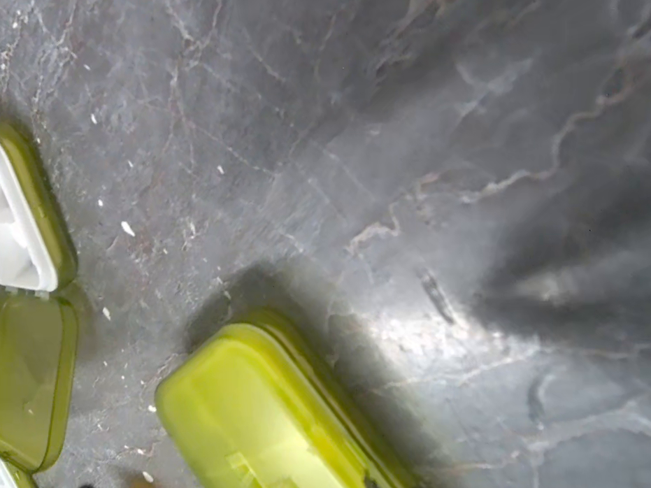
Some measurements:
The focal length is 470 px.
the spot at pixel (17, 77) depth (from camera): 16.3cm
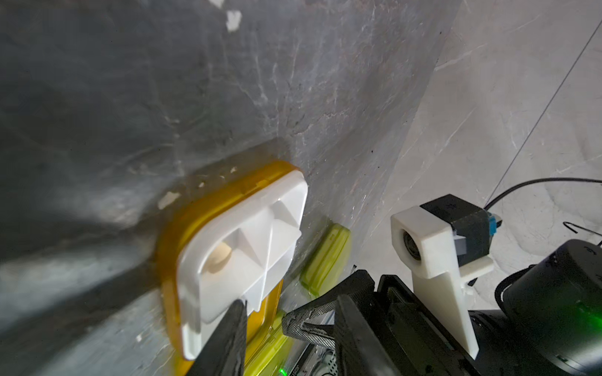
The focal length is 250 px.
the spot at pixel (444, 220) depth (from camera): 14.4cm
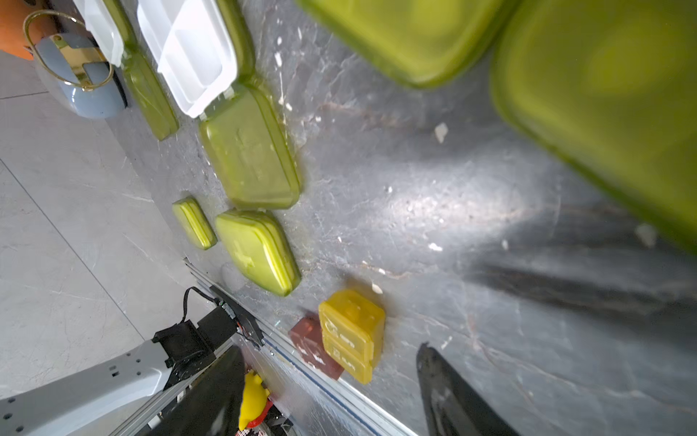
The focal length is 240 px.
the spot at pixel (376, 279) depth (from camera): 15.4cm
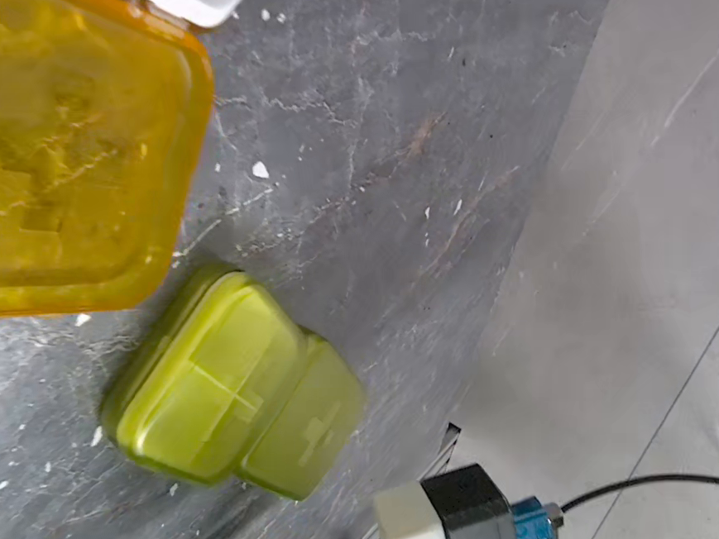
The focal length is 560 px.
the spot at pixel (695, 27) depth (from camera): 51.2cm
